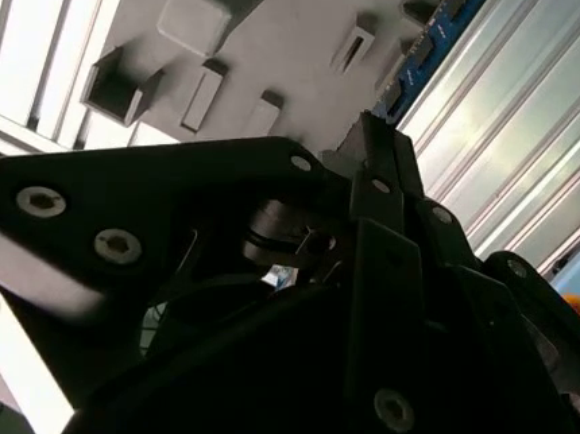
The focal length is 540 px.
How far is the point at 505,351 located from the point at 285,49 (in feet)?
1.087

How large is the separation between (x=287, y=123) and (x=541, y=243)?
0.239 m

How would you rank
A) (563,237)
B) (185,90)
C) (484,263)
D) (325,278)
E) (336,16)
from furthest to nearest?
1. (563,237)
2. (185,90)
3. (336,16)
4. (484,263)
5. (325,278)

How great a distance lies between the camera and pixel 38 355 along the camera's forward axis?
0.232 feet

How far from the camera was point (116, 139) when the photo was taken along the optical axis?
453 mm

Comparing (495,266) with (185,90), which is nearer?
(495,266)

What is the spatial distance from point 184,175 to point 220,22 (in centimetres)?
16.3

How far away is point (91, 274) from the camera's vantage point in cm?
7.1

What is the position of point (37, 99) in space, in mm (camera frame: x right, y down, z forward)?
(-202, -95, 443)

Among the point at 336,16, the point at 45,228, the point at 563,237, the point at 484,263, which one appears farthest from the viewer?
the point at 563,237

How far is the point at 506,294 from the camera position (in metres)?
0.096

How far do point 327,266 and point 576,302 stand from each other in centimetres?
40.3

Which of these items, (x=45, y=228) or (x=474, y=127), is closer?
(x=45, y=228)

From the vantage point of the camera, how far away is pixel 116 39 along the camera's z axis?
39.5 centimetres

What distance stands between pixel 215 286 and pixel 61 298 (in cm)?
3.6

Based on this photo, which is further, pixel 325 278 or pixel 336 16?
pixel 336 16

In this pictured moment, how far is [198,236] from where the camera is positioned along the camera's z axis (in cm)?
10.2

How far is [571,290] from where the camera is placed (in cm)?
42.1

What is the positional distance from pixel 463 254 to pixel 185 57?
0.329 meters

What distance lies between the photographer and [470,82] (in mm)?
376

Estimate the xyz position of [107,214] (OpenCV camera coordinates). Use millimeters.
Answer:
(-26, 0, 80)

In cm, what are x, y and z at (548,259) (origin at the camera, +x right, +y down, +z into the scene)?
(22.6, 3.8, 44.9)

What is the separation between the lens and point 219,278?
106mm
